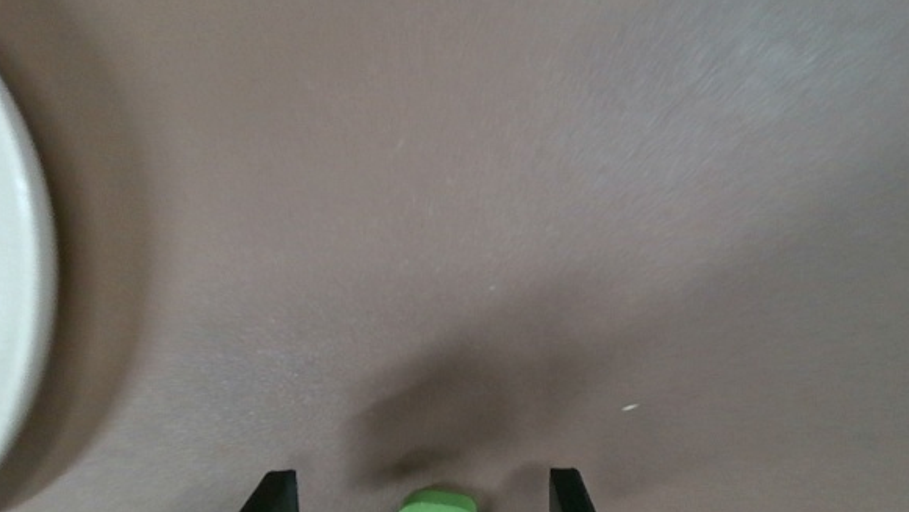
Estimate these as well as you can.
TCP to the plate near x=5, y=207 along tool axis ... 1.6 centimetres
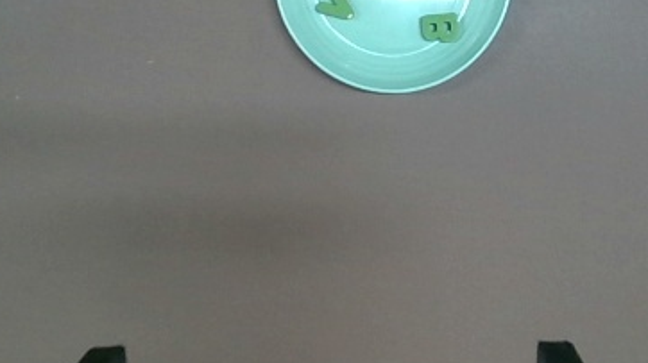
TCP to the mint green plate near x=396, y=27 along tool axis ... 44.2 centimetres
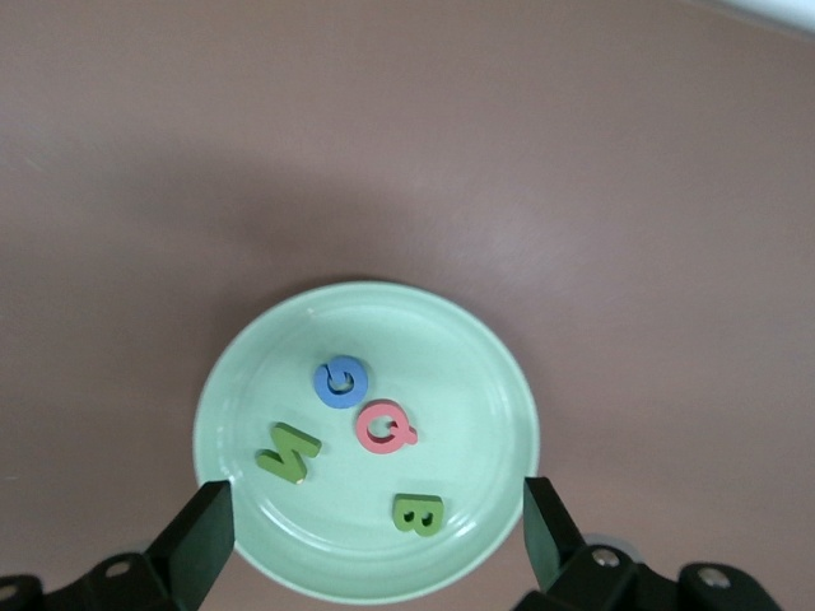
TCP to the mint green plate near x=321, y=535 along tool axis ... 13.4 centimetres
